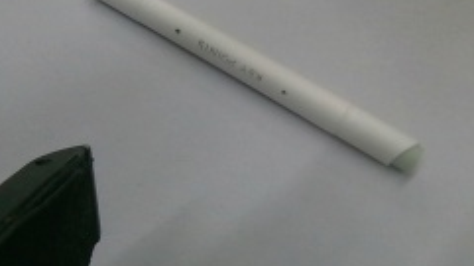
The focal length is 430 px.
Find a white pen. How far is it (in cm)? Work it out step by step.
Position in the image: (252, 67)
Edges: (244, 83), (261, 54)
Size in the image = √((261 − 244)² + (83 − 54)²) = 34 px
Real size ≈ 1.2 cm
Distance from the camera = focal length × real size ÷ size in the image = 430 × 1.2 ÷ 34 = 15.2 cm
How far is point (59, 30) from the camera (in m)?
0.168
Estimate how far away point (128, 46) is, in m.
0.168
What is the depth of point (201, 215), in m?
0.132
